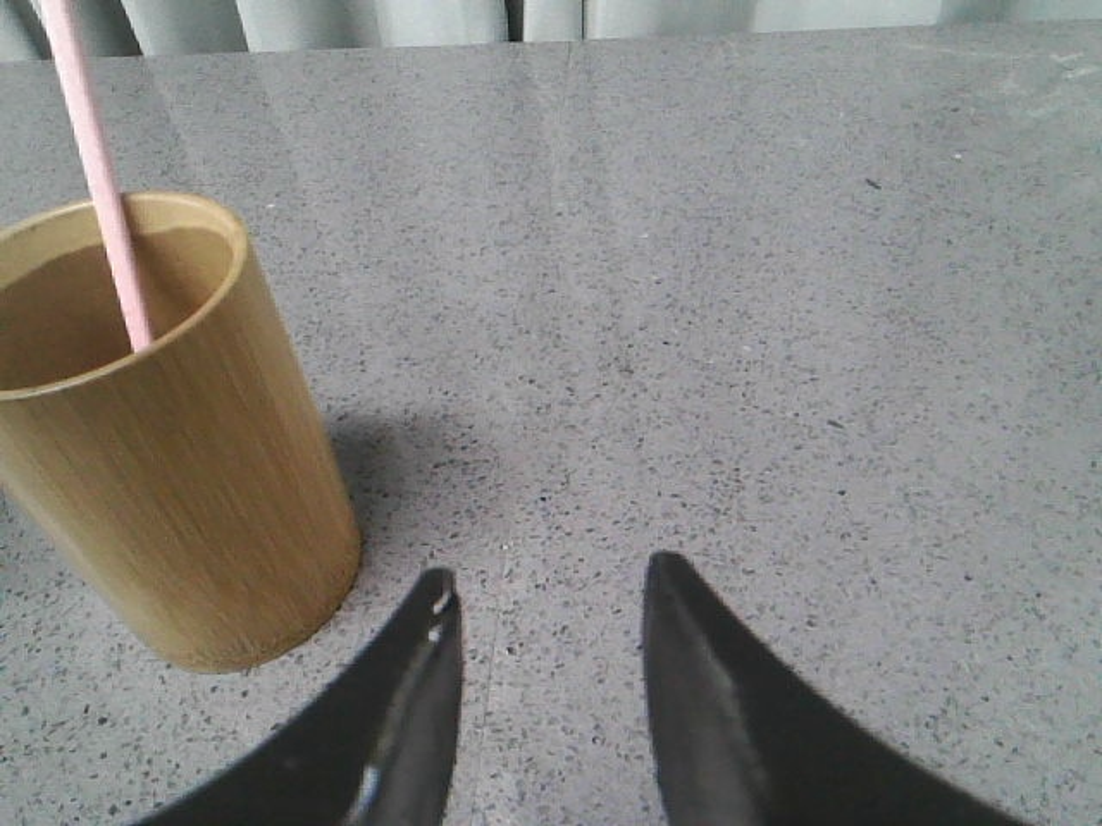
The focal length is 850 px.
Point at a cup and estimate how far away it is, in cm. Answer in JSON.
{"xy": [174, 465], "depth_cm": 20.7}
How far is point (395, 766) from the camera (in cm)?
6.9
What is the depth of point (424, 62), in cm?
57.9
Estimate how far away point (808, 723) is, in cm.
7.3
